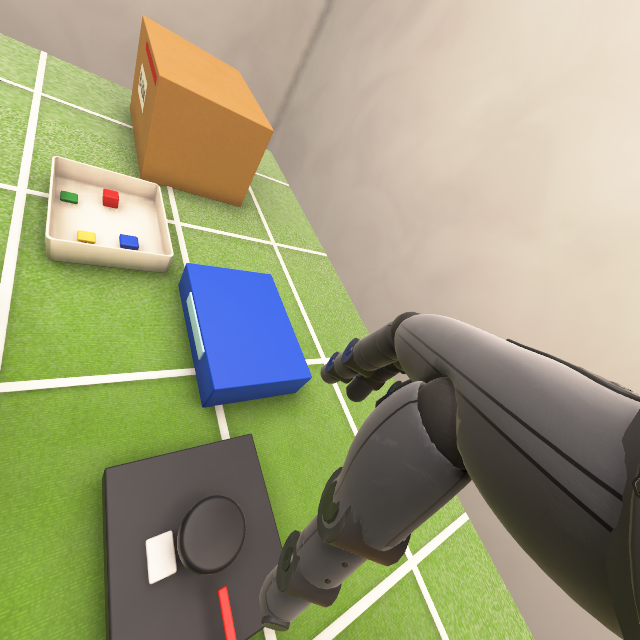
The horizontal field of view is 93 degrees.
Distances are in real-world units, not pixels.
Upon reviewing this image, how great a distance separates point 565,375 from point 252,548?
31.8 cm

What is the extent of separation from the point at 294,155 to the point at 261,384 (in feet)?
6.26

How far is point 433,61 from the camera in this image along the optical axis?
3.887 ft

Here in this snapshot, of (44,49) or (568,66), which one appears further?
(44,49)

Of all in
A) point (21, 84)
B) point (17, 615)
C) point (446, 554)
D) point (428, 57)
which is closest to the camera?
point (17, 615)

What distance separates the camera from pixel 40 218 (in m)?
0.41

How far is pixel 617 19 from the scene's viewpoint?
0.78m

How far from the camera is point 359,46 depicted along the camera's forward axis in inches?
58.92

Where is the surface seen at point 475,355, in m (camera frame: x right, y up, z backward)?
(0.041, -0.009, -0.080)

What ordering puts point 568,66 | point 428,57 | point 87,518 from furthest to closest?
point 428,57 → point 568,66 → point 87,518

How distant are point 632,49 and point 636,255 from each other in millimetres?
523

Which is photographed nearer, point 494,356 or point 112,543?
point 494,356

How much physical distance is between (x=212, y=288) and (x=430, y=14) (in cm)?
152.1

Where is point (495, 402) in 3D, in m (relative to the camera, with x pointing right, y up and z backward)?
(0.038, -0.018, -0.065)

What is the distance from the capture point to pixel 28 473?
0.838ft

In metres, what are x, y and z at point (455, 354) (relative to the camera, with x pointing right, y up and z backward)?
(0.039, -0.010, -0.086)

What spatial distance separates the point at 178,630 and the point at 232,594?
0.04 metres

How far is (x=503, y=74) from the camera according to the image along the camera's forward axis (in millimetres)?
990

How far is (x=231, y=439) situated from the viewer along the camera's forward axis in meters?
0.33

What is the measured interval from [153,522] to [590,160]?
1202 millimetres

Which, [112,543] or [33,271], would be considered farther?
[33,271]

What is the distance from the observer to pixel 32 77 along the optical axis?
578mm

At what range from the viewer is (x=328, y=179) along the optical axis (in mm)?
1655
